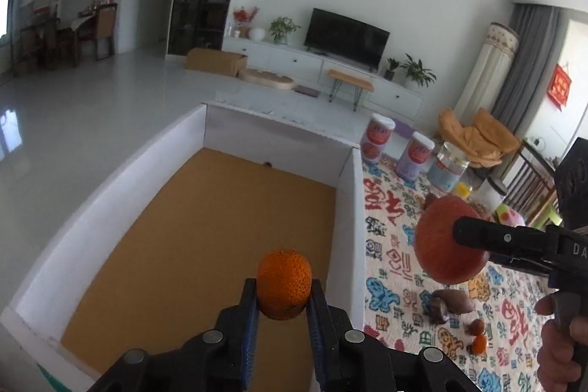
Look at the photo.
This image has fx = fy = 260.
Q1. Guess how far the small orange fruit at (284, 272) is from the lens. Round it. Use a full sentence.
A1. The z-distance from the camera to the small orange fruit at (284, 272) is 11 centimetres.

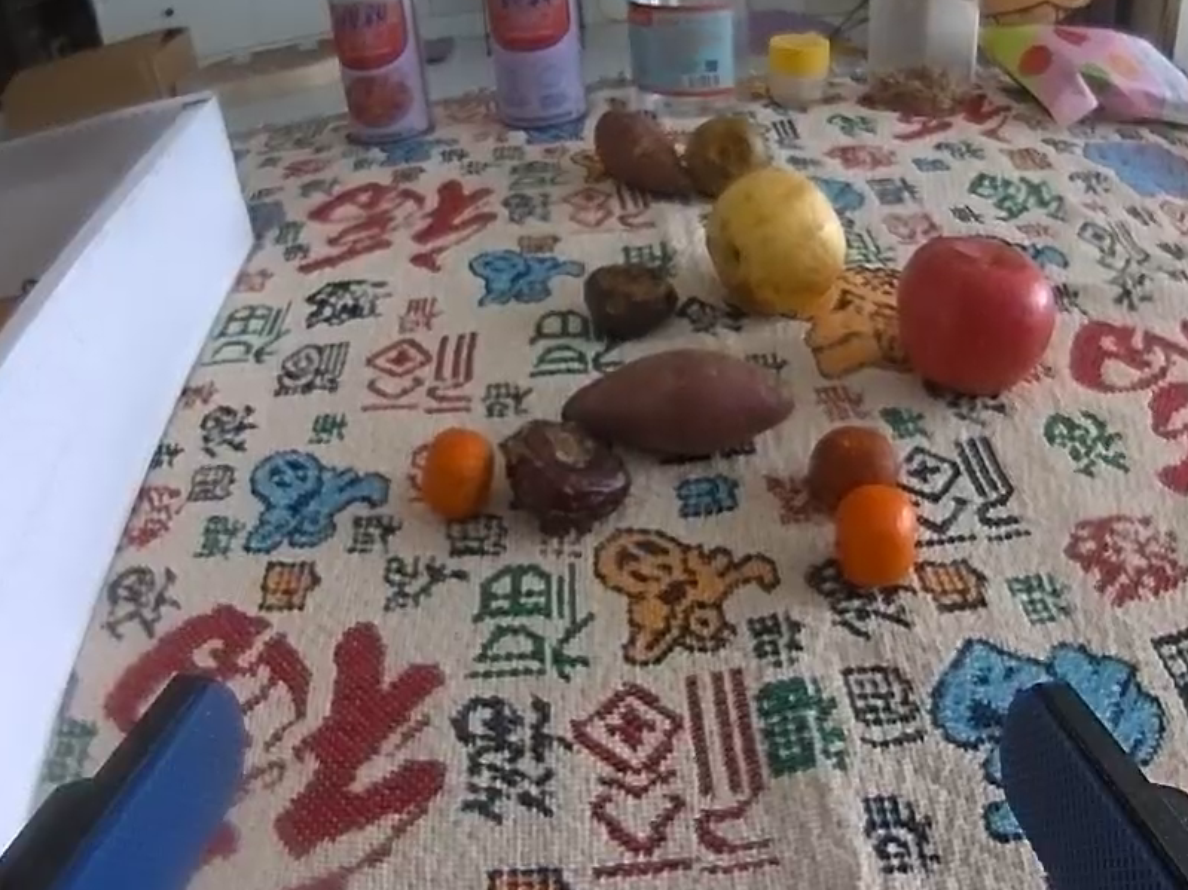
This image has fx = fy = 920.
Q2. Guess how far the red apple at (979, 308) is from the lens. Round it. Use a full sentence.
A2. The z-distance from the camera to the red apple at (979, 308) is 34 centimetres.

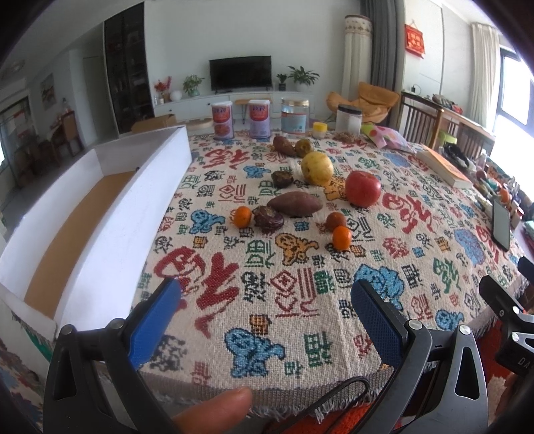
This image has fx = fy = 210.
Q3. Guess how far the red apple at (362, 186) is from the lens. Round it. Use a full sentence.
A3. The z-distance from the camera to the red apple at (362, 186) is 32 centimetres.

